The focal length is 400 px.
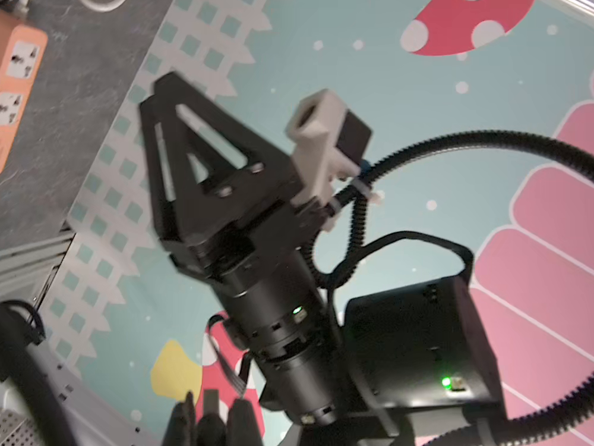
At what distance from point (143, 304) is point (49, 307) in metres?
0.199

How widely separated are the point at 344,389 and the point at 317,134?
144 mm

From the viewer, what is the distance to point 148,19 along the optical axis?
1.877 feet

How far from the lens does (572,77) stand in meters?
0.704

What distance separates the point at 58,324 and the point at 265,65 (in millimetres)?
607

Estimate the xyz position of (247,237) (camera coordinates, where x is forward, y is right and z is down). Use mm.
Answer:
(205, -27, 7)

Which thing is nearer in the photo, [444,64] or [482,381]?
[482,381]

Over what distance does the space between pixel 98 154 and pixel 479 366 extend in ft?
2.245

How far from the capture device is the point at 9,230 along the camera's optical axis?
19.52 inches

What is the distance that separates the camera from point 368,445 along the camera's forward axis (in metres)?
0.237

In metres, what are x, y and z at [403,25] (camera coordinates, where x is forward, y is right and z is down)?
(0.690, 0.163, -0.302)

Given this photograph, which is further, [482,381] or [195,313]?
[195,313]

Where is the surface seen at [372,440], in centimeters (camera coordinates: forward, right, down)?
(23.4, 3.7, 10.9)

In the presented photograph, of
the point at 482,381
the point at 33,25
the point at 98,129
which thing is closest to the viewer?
the point at 482,381

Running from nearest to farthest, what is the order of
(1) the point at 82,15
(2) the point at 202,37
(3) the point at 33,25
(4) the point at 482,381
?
(4) the point at 482,381, (3) the point at 33,25, (1) the point at 82,15, (2) the point at 202,37

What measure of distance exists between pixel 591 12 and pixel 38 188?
2.802 feet

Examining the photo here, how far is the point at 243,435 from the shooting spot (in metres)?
0.081

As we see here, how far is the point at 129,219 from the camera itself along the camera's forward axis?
0.701 m

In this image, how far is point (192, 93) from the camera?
200 millimetres

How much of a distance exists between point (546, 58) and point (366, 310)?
639mm

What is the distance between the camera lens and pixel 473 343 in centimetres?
21.9

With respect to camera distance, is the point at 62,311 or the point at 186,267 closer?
the point at 186,267

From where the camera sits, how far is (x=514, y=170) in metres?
0.710
